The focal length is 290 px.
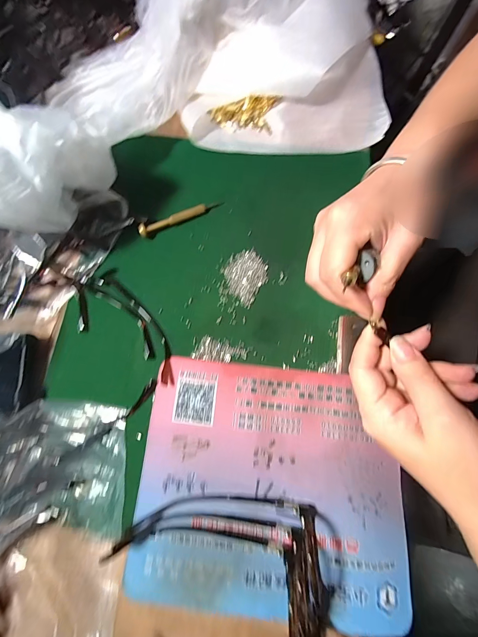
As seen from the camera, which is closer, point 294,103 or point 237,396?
point 237,396

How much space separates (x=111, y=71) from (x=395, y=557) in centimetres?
54.6

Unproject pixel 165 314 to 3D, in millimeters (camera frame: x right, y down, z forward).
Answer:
(-76, -6, 302)

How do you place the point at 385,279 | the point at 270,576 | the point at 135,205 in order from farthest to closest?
the point at 135,205
the point at 270,576
the point at 385,279

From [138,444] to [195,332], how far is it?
4.55 inches

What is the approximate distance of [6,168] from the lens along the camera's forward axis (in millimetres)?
216

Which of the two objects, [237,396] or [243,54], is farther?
[243,54]

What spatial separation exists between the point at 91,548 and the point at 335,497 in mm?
217

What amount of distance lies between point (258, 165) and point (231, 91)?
0.100 meters

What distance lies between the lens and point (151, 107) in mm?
308

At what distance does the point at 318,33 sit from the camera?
12.29 inches

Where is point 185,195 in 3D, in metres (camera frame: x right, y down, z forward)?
(-0.062, -0.142, 0.326)

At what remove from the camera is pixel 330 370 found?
0.283 meters

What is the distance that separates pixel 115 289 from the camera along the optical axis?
12.07 inches

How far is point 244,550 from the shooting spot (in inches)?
10.15

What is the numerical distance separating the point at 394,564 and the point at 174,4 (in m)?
0.584

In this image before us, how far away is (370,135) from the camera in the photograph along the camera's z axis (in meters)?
0.324

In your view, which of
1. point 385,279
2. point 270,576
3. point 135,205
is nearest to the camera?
point 385,279

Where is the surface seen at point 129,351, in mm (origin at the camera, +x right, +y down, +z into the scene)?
(-111, 32, 297)

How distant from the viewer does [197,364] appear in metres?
0.286

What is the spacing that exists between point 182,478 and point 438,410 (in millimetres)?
215

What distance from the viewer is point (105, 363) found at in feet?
0.971
